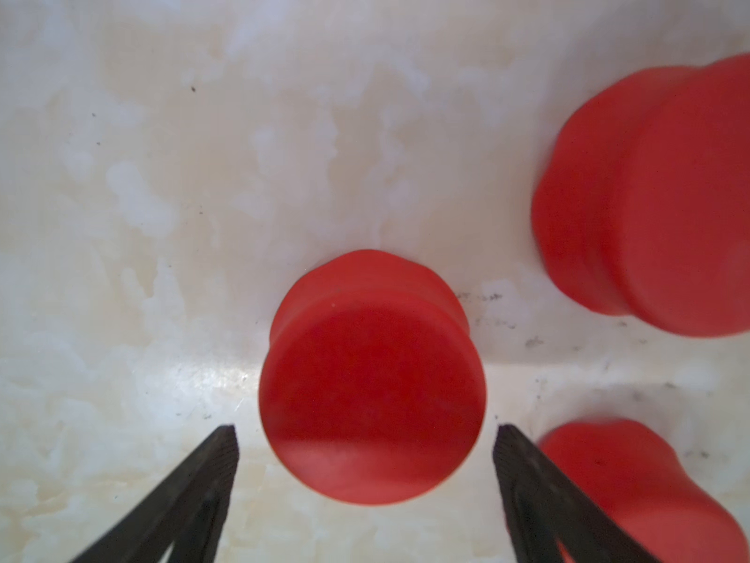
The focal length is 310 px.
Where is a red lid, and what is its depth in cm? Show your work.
Location: (373, 378)
Endpoints: (267, 355), (484, 403)
Apparent size = sqrt((484 - 267)**2 + (403 - 355)**2) = 222 px
Real size ~ 6.1 cm
Distance = focal length * real size / apparent size = 310 * 6.1 / 222 = 8.5 cm
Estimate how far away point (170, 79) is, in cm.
9.5
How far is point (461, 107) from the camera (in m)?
0.098
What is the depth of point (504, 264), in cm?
10.9
